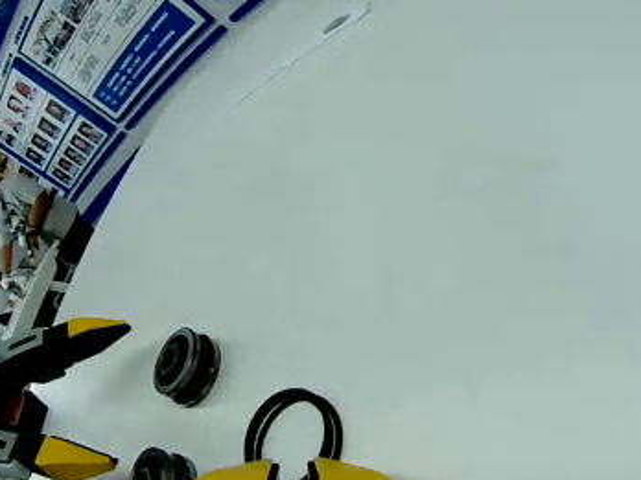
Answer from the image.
camera distance: the point at (260, 433) less than the point at (87, 182)? True or false?
True.

the depth at the point at (199, 297)? Give it in inches. Roughly is fine. Leave out the unit.
10

Estimate the camera's range to the point at (67, 17). Give it in inches. Roughly is fine. Leave out the unit.
73

Check whether the point at (428, 212) lies at a greater depth than the point at (621, 223). True or false?
True.

How far apart, point to point, are the point at (67, 17) and the point at (87, 182)? Give it in inches. Roughly is fine. Leave out the unit.
66

At what distance from the camera does the point at (387, 34) appear? Give it in inches. Roughly is fine. Leave out the unit.
12

